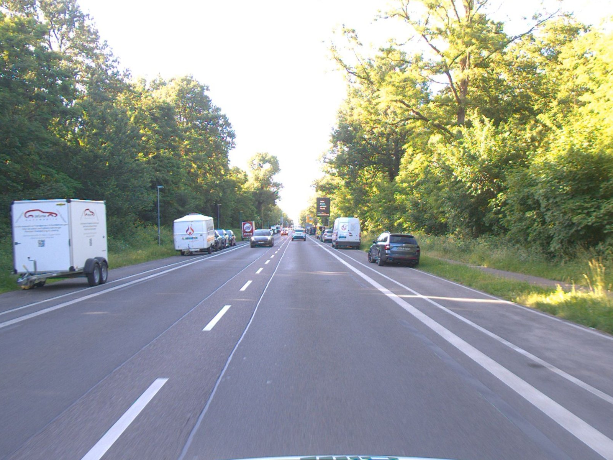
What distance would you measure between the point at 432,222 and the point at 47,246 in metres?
34.6

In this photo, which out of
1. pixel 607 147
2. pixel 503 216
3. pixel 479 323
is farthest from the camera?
pixel 503 216

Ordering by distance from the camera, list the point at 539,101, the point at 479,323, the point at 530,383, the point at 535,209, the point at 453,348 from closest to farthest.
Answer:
1. the point at 530,383
2. the point at 453,348
3. the point at 479,323
4. the point at 535,209
5. the point at 539,101

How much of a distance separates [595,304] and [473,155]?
76.1 feet

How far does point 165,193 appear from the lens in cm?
7527

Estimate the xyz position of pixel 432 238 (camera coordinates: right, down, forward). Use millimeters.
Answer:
(9235, 609, 45049)

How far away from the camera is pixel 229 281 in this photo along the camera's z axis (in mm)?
18098

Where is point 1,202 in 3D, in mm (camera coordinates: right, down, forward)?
(-15282, -1295, 31286)

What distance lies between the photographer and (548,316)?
11.3m

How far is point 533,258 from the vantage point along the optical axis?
76.5ft

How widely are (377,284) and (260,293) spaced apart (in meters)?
4.17

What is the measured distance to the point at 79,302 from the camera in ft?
44.9

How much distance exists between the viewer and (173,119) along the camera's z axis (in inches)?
2944

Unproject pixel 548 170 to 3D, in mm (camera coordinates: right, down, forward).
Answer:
(8974, -2131, 22841)

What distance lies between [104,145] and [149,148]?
26.7 meters

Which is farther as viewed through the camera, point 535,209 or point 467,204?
point 467,204

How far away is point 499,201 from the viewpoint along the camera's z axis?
31982mm

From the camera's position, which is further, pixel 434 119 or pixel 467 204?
pixel 434 119

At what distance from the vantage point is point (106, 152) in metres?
37.3

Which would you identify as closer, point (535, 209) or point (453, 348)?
point (453, 348)

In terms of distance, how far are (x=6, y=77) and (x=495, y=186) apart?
27.4m

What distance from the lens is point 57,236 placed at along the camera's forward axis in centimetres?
1665

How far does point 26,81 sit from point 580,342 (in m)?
31.6
